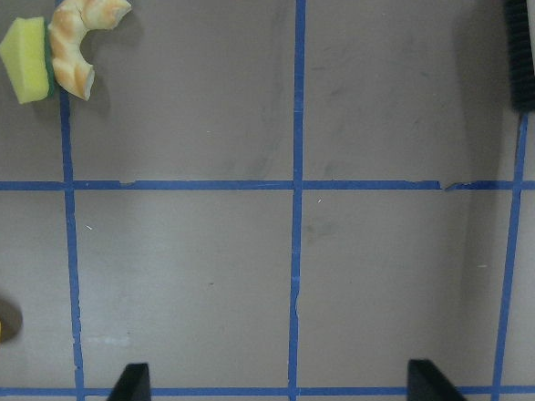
(1) How far ahead along the tool axis is the croissant at (77, 16) from the TCP (cm)? Leave out the unit.
Solution: 26.2
(2) hmm, the croissant at (77, 16)... left of my hand or right?
Solution: left
